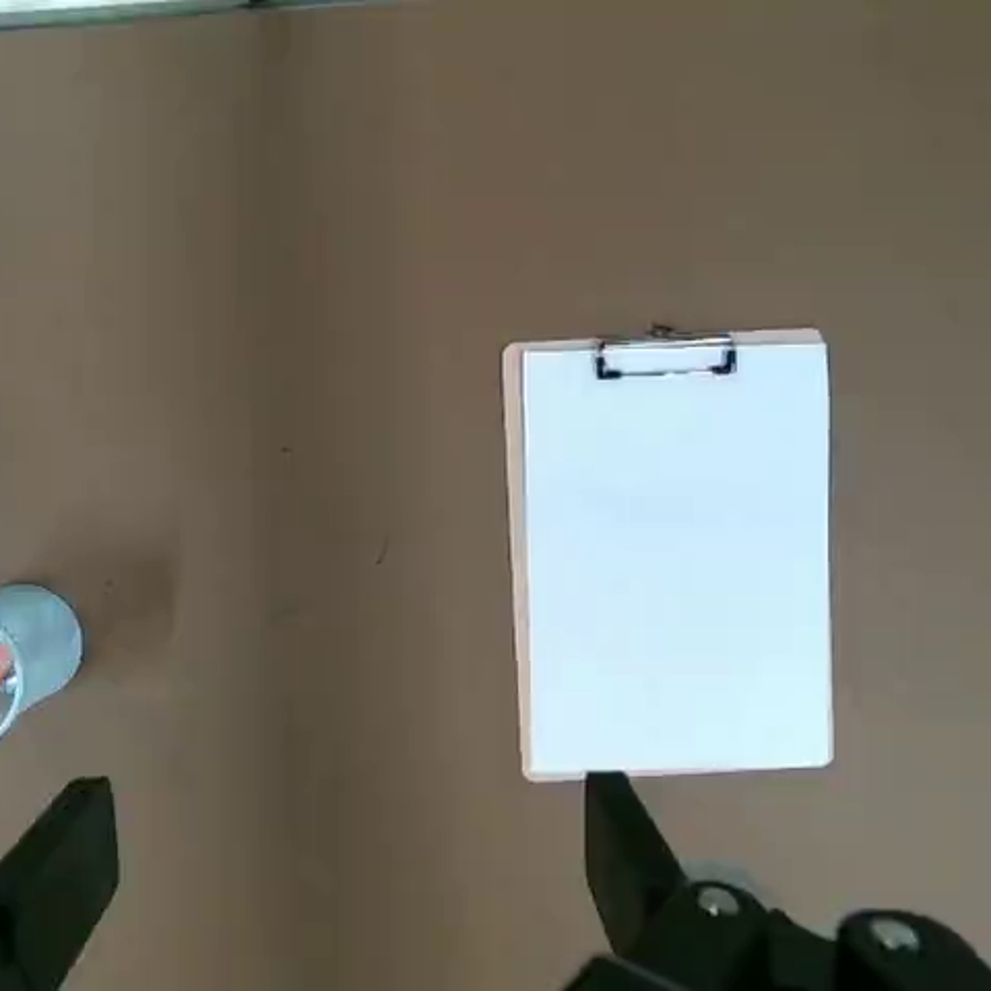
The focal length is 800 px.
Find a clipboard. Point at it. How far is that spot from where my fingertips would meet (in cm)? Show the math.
Where the fingertips would meet: at (357, 779), depth ≈ 15.6 cm
Clipboard: at (672, 453), depth ≈ 56.1 cm
Ahead = object depth - fingertip depth = 56.1 - 15.6 = 40.5 cm
Right of the fingertips ≈ 19.9 cm
Down from the fingertips ≈ -8.7 cm
Total distance = sqrt(ahead^2 + right^2 + down^2) = sqrt(40.5^2 + 19.9^2 + (-8.7)^2) = 46.0 cm
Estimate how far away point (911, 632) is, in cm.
56.6
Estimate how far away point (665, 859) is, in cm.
10.8
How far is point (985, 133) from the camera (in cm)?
55.1
